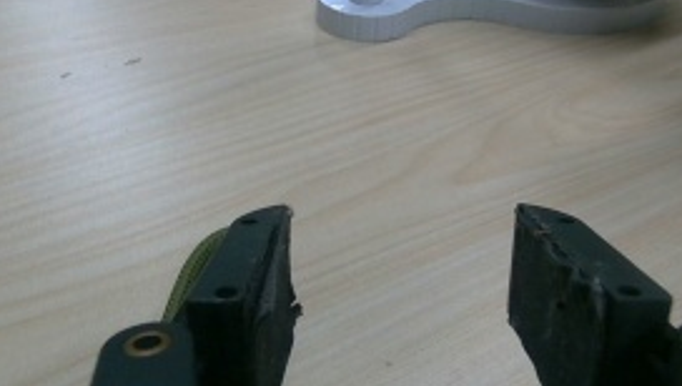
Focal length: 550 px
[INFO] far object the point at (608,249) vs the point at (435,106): point at (435,106)
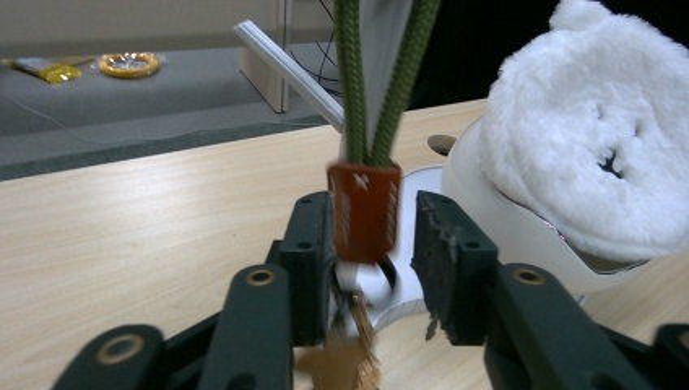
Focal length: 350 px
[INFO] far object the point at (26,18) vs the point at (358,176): point at (26,18)
